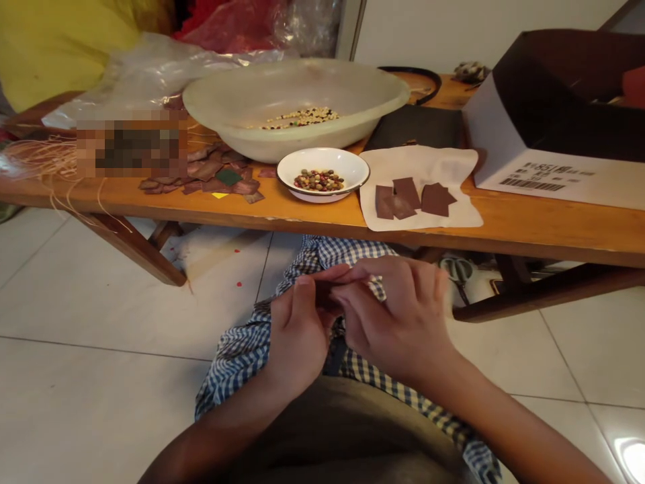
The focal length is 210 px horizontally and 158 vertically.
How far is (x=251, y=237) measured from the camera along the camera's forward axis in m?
0.739

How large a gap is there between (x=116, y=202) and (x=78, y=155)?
17.4 cm

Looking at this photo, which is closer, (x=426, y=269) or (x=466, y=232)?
(x=426, y=269)

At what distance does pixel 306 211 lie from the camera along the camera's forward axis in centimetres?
27.9

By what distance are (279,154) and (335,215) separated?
13.9cm

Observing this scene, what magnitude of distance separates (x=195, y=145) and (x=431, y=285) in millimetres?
429

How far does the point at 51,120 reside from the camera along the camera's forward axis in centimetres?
33.8

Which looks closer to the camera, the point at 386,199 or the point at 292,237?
the point at 386,199

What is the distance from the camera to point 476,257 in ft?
2.620

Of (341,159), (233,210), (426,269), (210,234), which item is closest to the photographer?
(426,269)

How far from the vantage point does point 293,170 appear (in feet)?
0.978

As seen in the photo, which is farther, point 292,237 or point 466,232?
point 292,237

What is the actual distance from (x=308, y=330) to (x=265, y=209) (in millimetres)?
199

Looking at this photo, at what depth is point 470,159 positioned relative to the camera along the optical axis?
30.1 cm

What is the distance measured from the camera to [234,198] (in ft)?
0.920

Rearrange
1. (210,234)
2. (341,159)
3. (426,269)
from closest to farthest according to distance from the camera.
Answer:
(426,269) < (341,159) < (210,234)

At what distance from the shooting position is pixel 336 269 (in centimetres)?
19.8

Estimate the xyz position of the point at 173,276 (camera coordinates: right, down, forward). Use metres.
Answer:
(-0.434, 0.132, 0.558)

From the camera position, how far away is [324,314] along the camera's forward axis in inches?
8.00

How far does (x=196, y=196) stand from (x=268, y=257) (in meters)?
0.455

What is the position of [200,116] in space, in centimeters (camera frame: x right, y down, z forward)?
(-15.2, -20.7, 24.6)

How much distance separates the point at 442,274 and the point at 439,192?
0.676 ft

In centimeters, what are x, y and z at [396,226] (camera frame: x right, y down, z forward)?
(8.9, -2.5, 27.9)
